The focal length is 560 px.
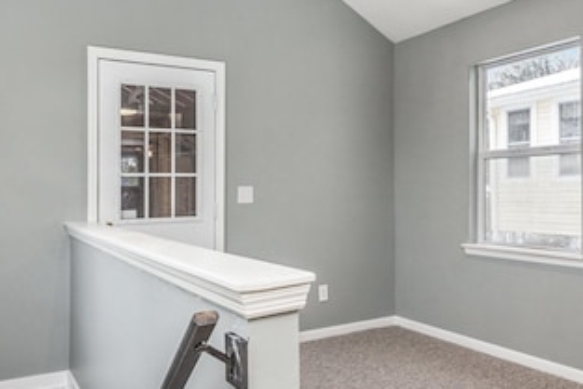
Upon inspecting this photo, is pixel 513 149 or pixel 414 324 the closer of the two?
pixel 513 149

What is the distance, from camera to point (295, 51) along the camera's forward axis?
4135 millimetres

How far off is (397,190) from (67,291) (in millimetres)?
2561

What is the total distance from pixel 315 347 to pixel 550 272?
1.66m

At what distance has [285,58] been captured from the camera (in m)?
4.10

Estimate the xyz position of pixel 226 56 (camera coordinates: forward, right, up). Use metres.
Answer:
(3.86, -0.45, 0.96)

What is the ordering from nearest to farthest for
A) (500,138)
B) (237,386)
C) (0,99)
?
(237,386), (0,99), (500,138)

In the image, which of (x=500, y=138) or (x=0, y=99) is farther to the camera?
(x=500, y=138)

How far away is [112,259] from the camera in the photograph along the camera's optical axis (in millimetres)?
2409

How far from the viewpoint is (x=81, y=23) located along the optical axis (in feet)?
11.1

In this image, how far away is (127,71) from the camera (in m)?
3.53

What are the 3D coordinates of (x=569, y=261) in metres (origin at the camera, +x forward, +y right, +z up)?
(3.22, 1.63, -0.39)

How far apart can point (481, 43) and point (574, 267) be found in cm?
159

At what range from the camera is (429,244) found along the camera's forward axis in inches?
166

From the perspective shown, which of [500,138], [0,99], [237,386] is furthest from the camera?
[500,138]

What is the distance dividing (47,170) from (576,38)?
3.18 m

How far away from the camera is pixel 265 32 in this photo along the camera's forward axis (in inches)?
158

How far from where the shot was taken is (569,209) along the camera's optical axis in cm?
332

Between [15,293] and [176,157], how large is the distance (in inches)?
48.8

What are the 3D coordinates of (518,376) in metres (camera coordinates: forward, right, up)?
(3.30, 1.36, -1.08)

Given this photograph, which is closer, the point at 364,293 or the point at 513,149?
the point at 513,149

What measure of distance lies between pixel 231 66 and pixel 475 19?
172 centimetres

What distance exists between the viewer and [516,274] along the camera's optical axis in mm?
3544
